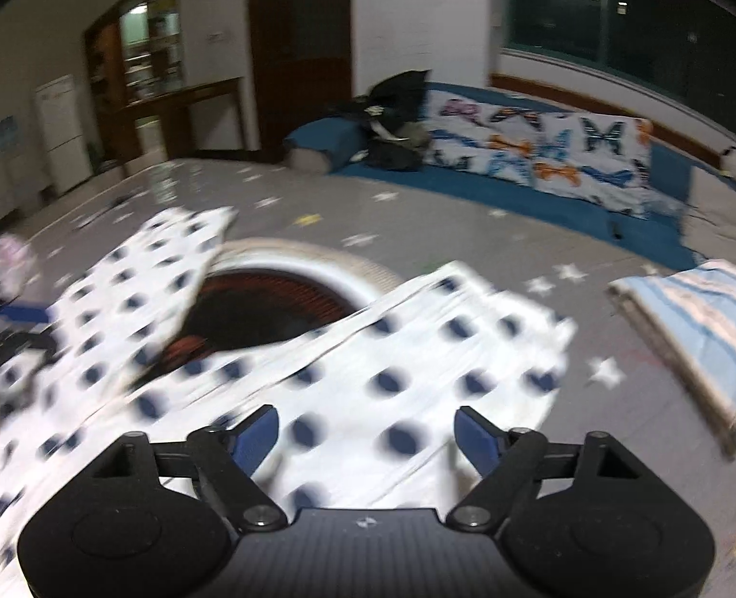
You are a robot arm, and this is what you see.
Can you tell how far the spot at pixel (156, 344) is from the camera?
8.7 in.
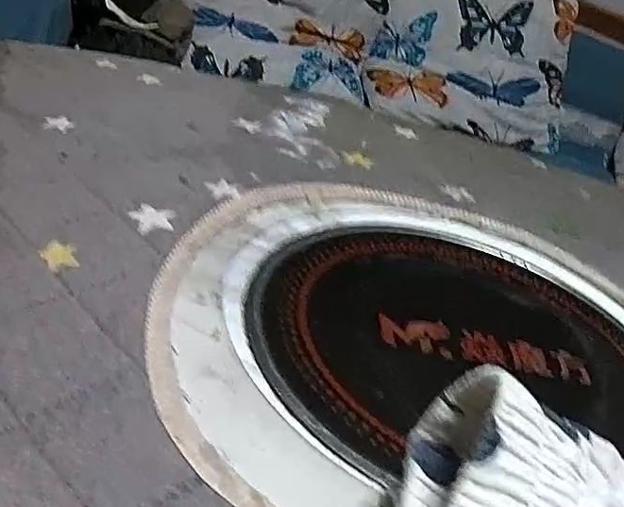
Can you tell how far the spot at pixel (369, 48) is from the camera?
71.8 in.
